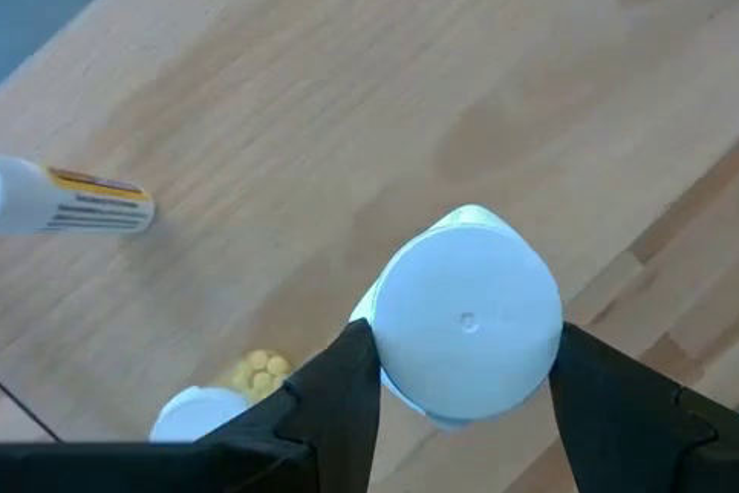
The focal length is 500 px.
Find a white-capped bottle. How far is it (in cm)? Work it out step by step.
Position in the image: (470, 310)
Edges: (396, 254), (533, 391)
Span in the image = sqrt((533 - 396)^2 + (391 - 254)^2) = 194 px
Actual span: about 4.0 cm
Distance from the camera = focal length * actual span / span in the image = 500 * 4.0 / 194 = 10.3 cm
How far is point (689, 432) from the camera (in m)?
0.06
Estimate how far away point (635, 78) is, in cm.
18.4
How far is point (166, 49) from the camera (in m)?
0.17
